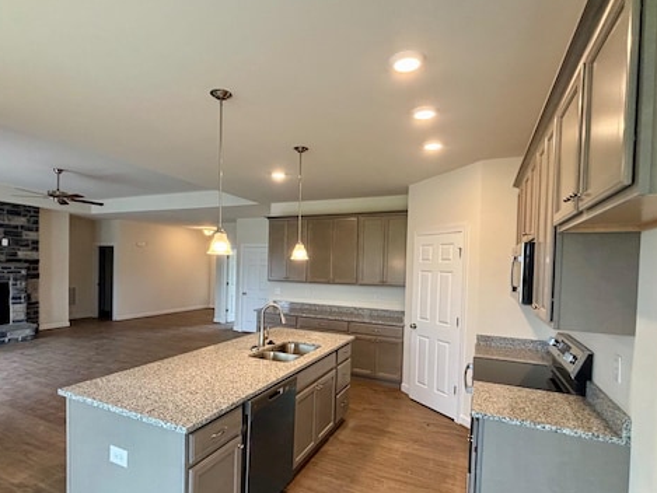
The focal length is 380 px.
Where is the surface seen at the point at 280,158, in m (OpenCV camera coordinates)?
(-0.52, -0.89, 4.01)

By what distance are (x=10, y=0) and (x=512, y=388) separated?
327 centimetres

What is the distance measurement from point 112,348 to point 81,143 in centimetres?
439

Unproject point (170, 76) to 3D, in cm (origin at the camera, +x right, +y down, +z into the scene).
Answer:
(-94, -99, 225)

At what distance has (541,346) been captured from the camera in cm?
363

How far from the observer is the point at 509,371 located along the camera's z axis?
9.48ft

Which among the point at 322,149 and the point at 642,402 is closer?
the point at 642,402

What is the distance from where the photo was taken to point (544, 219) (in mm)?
2357

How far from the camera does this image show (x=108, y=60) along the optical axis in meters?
2.06

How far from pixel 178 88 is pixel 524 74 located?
2.02 metres

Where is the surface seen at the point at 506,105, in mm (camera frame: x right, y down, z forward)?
(1151, -913, 2733)

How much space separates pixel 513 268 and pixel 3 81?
3.84m

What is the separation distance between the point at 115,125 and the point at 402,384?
4393 mm

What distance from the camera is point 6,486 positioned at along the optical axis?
2.37m

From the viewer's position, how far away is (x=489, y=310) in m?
3.88

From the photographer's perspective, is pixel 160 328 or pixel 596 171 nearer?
pixel 596 171

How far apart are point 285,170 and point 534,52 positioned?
2857 millimetres

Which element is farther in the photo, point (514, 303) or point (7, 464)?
point (514, 303)

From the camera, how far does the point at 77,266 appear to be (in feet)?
30.3

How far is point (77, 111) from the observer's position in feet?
8.88

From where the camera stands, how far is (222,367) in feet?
8.17

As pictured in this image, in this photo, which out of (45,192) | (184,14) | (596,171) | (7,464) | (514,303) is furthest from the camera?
(45,192)

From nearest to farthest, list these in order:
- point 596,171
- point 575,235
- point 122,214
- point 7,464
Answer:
point 596,171, point 575,235, point 7,464, point 122,214
